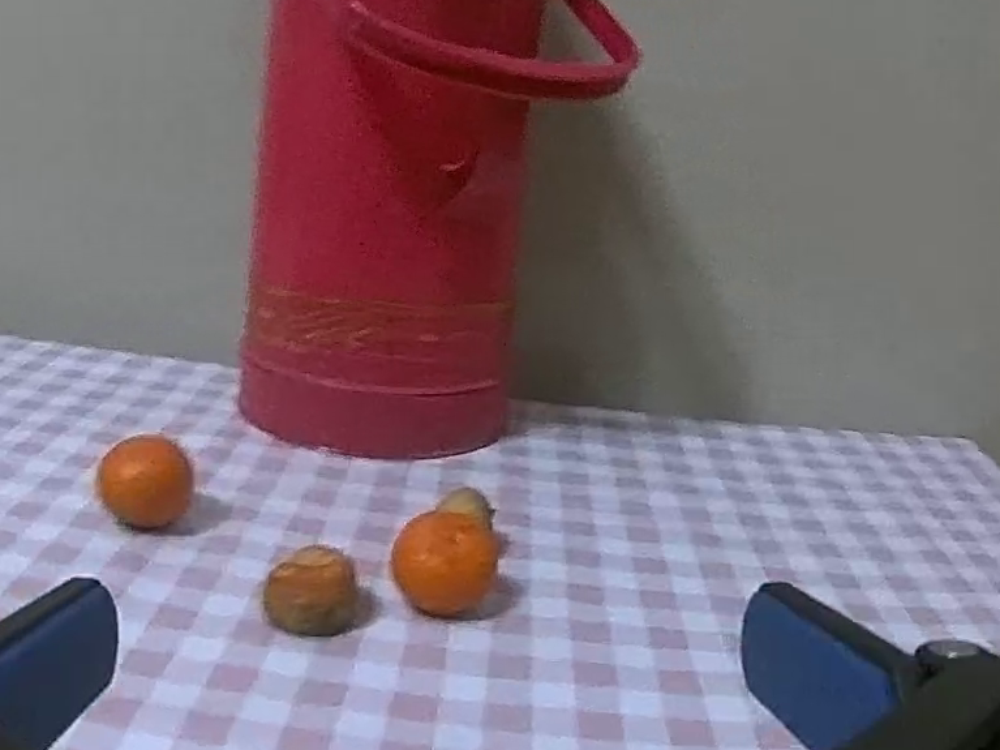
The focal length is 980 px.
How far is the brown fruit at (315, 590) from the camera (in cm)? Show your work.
Actual size ≈ 3.3 cm
Endpoints: (262, 590), (359, 590)
Apparent size = 359 - 262 = 97 px
Distance = focal length · actual size / apparent size = 980 · 3.3 / 97 = 33.3 cm
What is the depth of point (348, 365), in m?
0.48
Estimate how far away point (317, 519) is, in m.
0.41
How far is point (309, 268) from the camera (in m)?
0.48
